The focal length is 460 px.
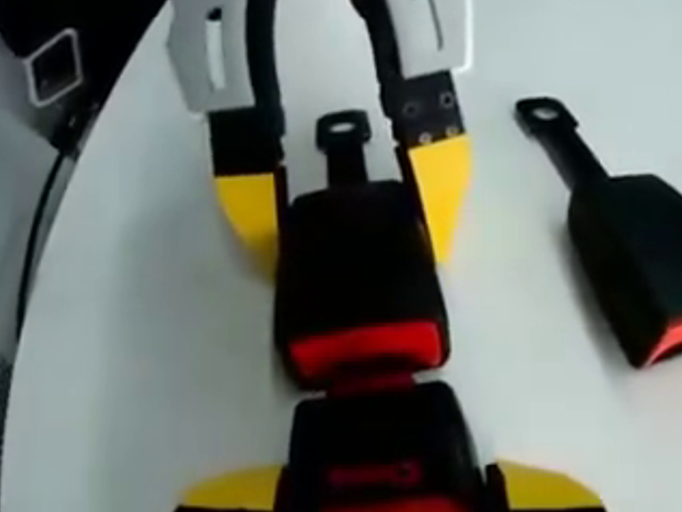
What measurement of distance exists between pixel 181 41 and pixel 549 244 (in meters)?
0.156

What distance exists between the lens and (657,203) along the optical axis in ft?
0.456

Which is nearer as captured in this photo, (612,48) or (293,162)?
(293,162)

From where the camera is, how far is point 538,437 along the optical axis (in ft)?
0.408

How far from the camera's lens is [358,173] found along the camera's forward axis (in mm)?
201

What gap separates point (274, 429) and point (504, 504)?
3.21 inches

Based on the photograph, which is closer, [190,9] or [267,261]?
[190,9]

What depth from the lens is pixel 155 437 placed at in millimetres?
146

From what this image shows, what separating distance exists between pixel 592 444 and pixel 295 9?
402 millimetres

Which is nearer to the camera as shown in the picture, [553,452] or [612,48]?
[553,452]

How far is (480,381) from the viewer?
14.0 centimetres

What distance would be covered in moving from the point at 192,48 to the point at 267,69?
0.087 feet

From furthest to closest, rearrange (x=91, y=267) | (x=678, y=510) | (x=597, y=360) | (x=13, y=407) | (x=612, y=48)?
1. (x=612, y=48)
2. (x=91, y=267)
3. (x=13, y=407)
4. (x=597, y=360)
5. (x=678, y=510)

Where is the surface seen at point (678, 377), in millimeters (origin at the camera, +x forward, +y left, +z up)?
(124, -118, -42)

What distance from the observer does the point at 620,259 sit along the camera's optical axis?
5.18 inches

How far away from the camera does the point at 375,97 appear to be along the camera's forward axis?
0.252 meters

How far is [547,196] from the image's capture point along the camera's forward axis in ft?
0.608

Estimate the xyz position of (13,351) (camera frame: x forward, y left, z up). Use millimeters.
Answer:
(201, 184, -51)

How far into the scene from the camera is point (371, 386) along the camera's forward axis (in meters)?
0.125

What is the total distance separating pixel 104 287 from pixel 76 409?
61 millimetres

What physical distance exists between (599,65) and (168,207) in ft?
0.927

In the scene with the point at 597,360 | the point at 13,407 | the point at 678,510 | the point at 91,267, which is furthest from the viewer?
the point at 91,267

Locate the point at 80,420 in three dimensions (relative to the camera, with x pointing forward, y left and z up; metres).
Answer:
(0.154, 0.106, -0.065)
